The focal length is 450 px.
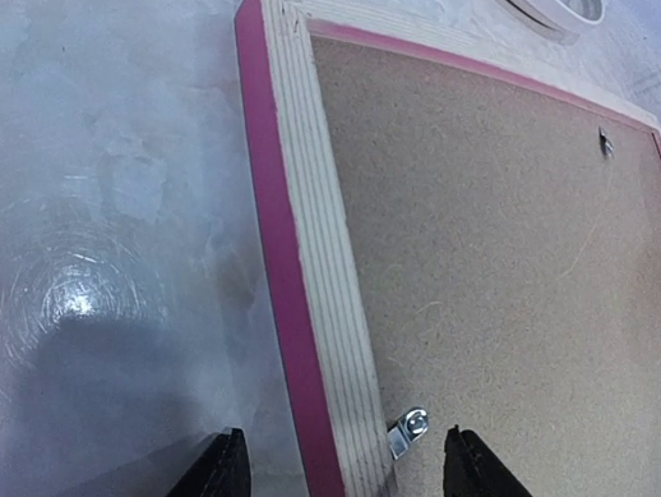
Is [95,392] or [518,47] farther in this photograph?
[518,47]

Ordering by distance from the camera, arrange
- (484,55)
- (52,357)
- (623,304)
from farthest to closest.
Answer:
1. (623,304)
2. (484,55)
3. (52,357)

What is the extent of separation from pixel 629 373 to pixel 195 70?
22.6cm

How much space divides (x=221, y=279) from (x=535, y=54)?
0.726ft

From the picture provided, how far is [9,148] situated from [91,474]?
78mm

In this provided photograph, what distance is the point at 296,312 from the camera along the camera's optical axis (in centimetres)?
10.4

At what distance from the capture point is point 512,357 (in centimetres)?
14.3

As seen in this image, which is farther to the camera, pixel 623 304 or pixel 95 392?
pixel 623 304

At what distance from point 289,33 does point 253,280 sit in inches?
2.71

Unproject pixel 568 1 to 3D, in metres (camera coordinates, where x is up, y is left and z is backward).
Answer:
(0.181, -0.176, -0.267)

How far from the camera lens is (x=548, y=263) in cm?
16.4

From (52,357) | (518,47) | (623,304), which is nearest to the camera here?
(52,357)

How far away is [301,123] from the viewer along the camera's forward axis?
0.360ft

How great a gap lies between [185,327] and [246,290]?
0.061 feet

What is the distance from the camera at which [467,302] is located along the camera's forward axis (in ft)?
0.454

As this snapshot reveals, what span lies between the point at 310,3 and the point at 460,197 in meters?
0.080

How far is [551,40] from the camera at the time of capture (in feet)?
0.810

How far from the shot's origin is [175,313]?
0.332ft

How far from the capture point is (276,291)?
0.112 meters

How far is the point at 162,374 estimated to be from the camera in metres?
0.096

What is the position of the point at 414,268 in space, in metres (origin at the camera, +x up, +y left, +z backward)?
(-0.006, -0.024, -0.131)

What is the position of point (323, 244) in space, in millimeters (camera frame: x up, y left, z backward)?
(1, 2, -104)
